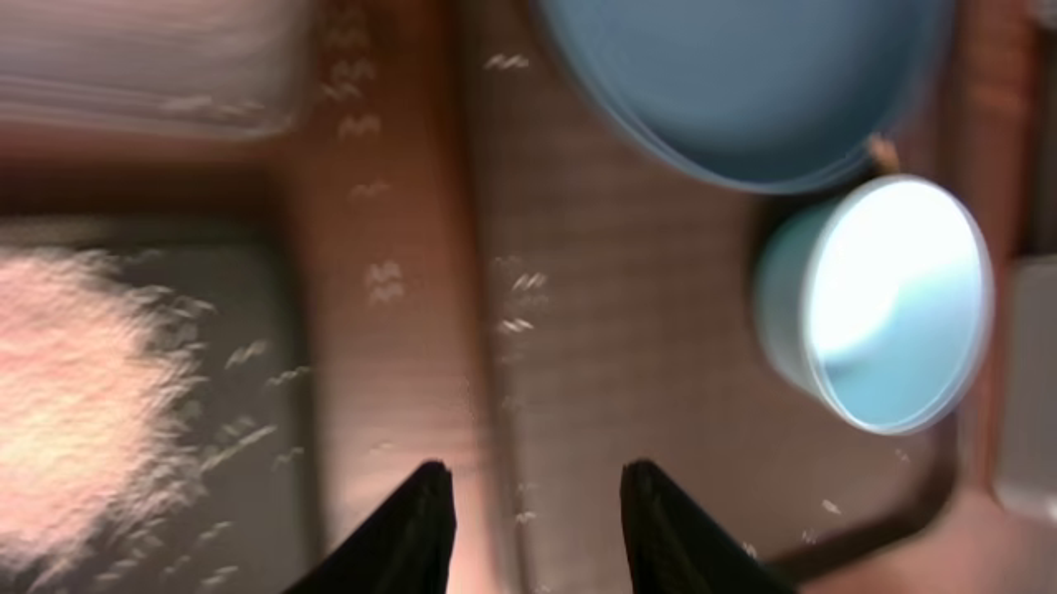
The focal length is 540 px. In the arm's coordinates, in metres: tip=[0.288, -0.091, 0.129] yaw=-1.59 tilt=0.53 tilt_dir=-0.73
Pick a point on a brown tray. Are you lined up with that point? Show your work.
Brown tray: pixel (633, 377)
Spot straight below the gripper: (411, 358)
Offset right in the picture: about 0.104 m
Offset up in the picture: about -0.013 m
Picture right, in the arm's axes = (cos(yaw), sin(yaw)) = (cos(-1.59), sin(-1.59)) = (-0.019, -1.000)
Picture up, in the arm's axes = (-sin(yaw), cos(yaw)) = (1.000, -0.019)
Move = offset right * picture right + offset up * picture up = 0.104 * (-0.019, -1.000) + (-0.013) * (1.000, -0.019) = (-0.015, -0.104) m
New position = tip + move = (0.288, -0.091) + (-0.015, -0.104) = (0.273, -0.195) m
Length of the move = sqrt((-0.015)^2 + (-0.104)^2) = 0.105 m
Lined up (within 0.02 m)? 0.105 >= 0.02, so no
